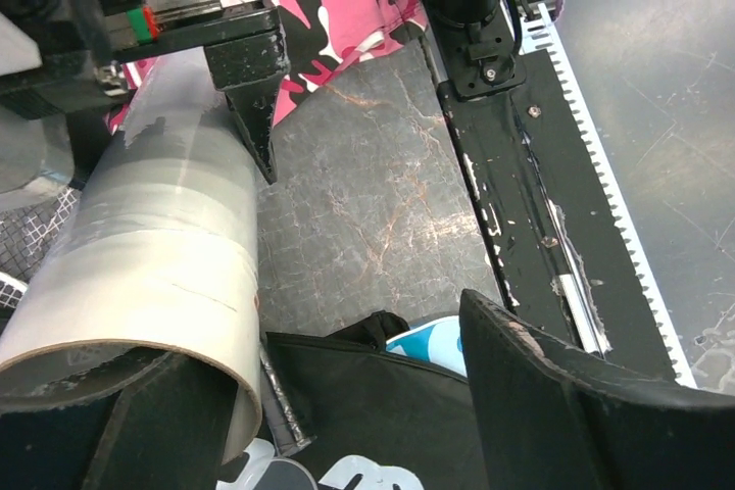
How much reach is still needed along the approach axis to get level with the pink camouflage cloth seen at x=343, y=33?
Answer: 0.339 m
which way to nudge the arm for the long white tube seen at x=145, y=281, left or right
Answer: Left
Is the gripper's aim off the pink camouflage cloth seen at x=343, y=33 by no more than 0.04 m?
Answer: No
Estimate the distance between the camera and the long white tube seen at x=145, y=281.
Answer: 0.106 m
